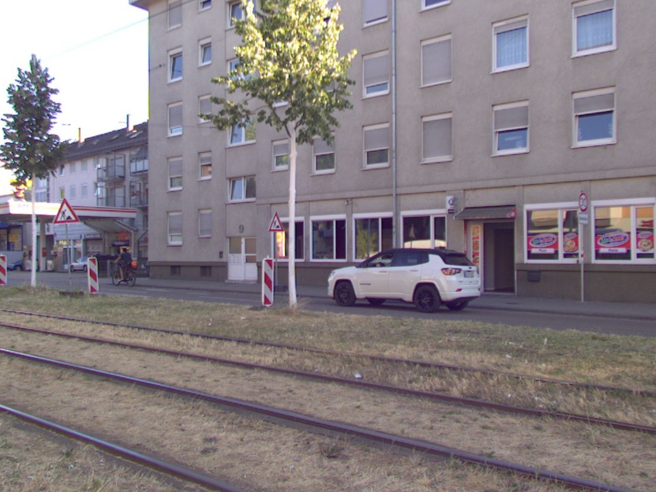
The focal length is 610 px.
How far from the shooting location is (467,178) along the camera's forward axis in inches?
843

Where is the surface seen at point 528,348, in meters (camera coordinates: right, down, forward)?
(2.72, 1.36, 8.68)

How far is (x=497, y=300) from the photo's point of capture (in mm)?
15506

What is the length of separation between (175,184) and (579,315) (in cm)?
2075

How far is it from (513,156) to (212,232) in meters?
14.3

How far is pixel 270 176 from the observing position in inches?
1050

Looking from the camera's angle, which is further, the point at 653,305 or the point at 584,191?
the point at 584,191

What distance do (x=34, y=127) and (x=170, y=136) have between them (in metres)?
11.8

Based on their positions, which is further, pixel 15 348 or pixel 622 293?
pixel 622 293

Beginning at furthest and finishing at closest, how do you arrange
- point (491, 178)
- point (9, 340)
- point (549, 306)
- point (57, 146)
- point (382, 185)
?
1. point (382, 185)
2. point (491, 178)
3. point (57, 146)
4. point (549, 306)
5. point (9, 340)

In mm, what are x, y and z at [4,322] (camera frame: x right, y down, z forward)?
(-6822, 1562, 12444)

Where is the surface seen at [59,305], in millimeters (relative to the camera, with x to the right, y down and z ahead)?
(-7192, 1540, 15926)

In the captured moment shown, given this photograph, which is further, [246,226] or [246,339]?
[246,226]

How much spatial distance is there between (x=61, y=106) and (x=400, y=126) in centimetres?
1185

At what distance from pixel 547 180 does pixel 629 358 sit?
12778 millimetres

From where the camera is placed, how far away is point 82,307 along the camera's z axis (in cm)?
1533

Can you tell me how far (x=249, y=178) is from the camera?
27.7 meters

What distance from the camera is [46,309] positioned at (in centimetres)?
1523

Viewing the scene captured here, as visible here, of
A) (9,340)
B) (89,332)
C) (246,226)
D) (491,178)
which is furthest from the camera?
(246,226)

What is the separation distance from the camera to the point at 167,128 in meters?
30.9

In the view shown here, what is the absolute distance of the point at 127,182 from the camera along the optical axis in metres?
58.2

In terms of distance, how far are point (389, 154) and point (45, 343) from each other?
16016 mm

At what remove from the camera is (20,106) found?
18.9 metres
